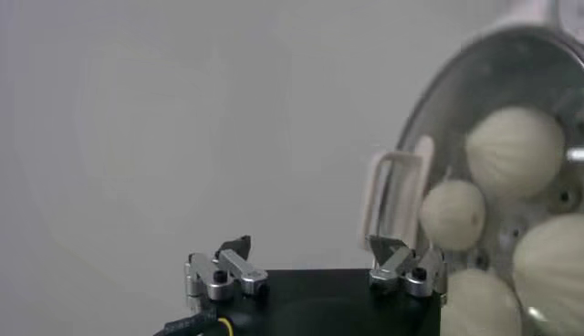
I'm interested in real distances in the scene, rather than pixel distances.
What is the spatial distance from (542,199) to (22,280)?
0.835 metres

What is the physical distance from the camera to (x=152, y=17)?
0.569 m

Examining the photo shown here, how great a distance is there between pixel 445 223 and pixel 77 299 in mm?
671

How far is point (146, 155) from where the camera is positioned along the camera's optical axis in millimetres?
572

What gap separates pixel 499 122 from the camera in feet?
0.830

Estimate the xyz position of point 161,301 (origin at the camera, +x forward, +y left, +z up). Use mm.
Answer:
(571, 255, -251)

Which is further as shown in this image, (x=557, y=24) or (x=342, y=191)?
(x=342, y=191)

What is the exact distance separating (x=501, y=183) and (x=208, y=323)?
9.67 inches

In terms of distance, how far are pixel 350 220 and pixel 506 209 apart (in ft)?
1.031

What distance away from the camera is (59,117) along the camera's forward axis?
580mm

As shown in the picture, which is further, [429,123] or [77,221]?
[77,221]

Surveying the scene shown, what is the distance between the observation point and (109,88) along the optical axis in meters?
0.575

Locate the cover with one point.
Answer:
(396, 197)

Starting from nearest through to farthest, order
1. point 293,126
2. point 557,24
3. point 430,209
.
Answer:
1. point 557,24
2. point 430,209
3. point 293,126

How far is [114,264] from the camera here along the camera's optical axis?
1.889 ft

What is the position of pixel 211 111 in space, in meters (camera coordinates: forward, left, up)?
(0.566, 0.158, 0.111)

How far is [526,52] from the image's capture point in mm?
249

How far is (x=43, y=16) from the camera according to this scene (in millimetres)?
580
